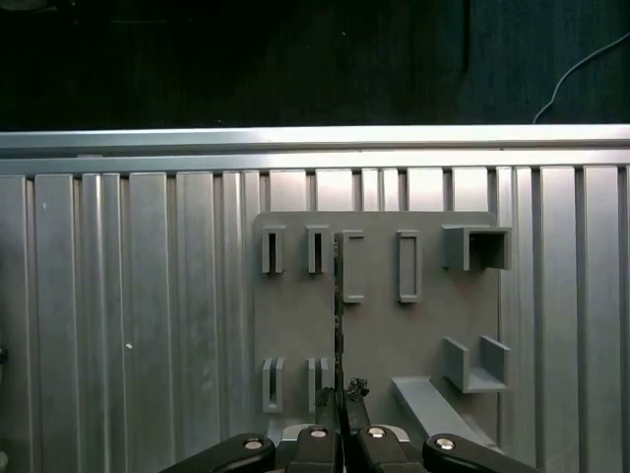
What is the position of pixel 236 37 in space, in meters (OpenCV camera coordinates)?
(-0.224, -0.592, 1.125)

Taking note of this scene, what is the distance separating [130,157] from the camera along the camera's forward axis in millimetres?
327

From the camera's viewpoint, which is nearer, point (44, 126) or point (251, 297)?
point (251, 297)

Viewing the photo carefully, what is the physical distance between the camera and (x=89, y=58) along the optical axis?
1107mm

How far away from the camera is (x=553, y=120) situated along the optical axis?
3.890 feet

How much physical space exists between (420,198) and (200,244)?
7.57 inches

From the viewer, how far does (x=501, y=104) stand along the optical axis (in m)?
1.174

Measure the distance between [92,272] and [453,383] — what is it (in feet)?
1.052

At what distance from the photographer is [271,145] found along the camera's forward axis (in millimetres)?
332

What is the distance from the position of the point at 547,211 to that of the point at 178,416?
36.7 cm

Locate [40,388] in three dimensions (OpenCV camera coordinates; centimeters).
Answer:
(-23.1, 12.5, 32.7)

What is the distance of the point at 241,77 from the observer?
1125 mm

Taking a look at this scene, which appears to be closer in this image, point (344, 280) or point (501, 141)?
point (344, 280)

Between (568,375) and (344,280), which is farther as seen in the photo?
(568,375)

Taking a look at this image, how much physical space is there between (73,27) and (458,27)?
112.6 cm

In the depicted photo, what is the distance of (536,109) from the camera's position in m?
1.182

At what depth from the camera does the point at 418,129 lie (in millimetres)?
335

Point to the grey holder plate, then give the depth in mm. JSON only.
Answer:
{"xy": [383, 334], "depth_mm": 329}
